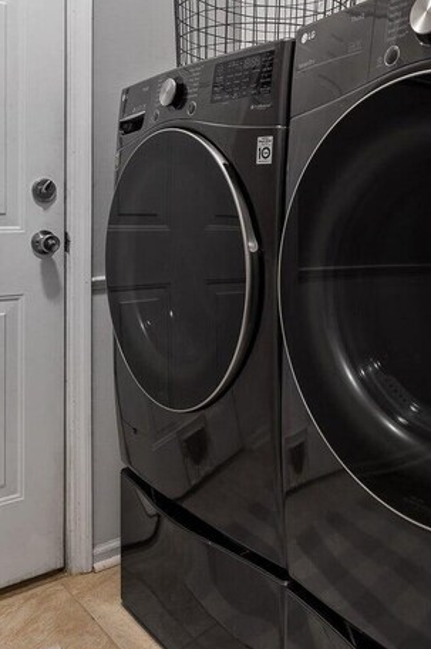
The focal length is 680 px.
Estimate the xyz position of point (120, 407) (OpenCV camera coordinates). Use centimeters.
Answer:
(-22, 19, 175)

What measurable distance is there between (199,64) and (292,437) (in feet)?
2.46

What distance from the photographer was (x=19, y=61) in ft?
5.73

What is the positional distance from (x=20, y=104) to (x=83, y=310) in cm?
57

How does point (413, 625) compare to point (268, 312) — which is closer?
point (413, 625)

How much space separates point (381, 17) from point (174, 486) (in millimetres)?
1037

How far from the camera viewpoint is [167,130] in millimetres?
1409

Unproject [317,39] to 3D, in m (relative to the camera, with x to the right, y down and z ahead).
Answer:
(0.16, -0.45, 1.02)

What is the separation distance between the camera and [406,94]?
826 mm

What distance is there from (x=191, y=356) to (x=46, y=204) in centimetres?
72

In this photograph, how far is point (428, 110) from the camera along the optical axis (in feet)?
2.61

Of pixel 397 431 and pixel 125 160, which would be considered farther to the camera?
pixel 125 160

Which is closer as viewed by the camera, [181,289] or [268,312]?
[268,312]

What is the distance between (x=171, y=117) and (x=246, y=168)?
12.6 inches

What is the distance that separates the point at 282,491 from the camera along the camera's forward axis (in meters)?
1.18

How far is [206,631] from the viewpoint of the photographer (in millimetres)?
1485

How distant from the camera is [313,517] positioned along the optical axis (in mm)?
1101

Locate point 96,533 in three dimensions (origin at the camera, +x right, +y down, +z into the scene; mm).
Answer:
(-314, 550, 2029)

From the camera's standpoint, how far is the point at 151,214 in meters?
1.48

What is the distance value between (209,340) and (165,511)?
47 centimetres

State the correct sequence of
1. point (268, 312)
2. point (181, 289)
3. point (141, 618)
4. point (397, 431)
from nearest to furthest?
point (397, 431) → point (268, 312) → point (181, 289) → point (141, 618)

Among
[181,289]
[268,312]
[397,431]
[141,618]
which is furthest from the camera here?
[141,618]

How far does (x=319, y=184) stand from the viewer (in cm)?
99
